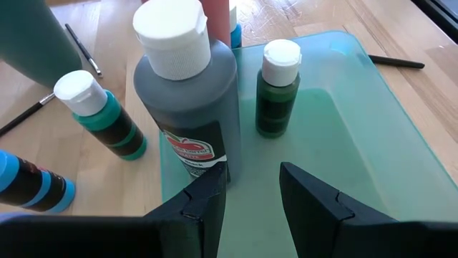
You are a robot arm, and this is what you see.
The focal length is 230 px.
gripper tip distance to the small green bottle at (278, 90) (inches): 3
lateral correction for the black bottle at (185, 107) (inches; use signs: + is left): +1
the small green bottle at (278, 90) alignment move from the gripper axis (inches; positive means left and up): [-1, +1]
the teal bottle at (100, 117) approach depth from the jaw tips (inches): 3
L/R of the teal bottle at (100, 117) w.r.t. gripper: left
